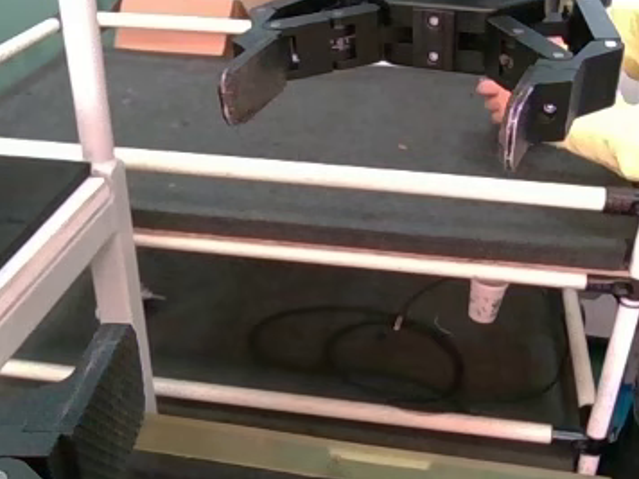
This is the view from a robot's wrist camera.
[INFO] the surface at (516, 60) distance from lens: 32 cm
[INFO] the surface at (96, 176) distance from lens: 61 cm
[INFO] the surface at (119, 397) distance from lens: 14 cm
[INFO] the surface at (334, 133) distance from lens: 128 cm
[INFO] the surface at (316, 11) distance from lens: 33 cm
